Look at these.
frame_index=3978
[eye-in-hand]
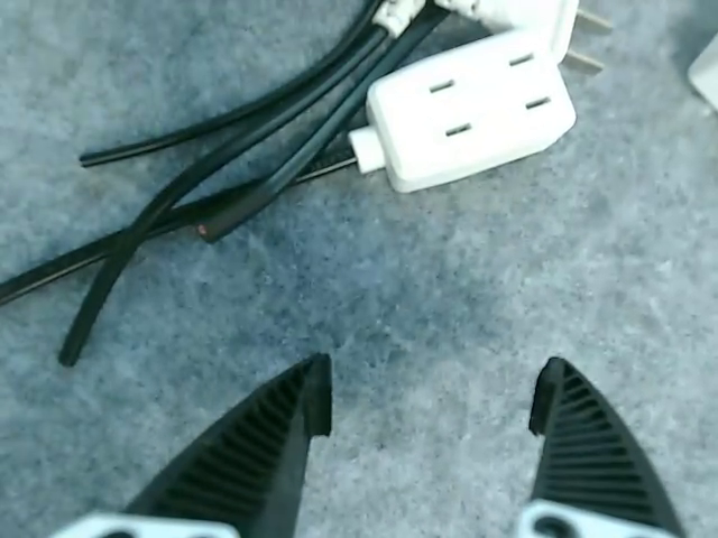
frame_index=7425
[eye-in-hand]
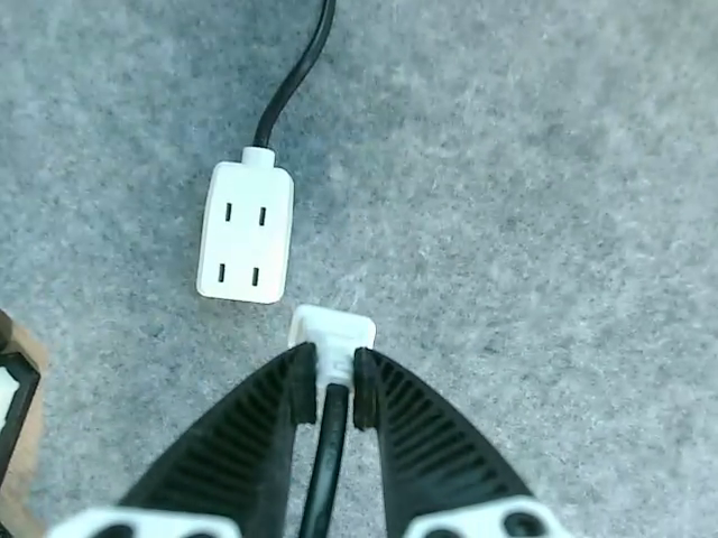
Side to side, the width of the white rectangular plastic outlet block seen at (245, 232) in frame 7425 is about 3.2 cm.
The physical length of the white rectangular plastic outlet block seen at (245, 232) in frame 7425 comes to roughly 5.7 cm.
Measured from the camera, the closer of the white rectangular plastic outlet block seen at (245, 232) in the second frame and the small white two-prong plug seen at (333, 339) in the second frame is the small white two-prong plug.
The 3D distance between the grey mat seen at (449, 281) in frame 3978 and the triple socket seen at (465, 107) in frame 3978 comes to 4.8 cm.
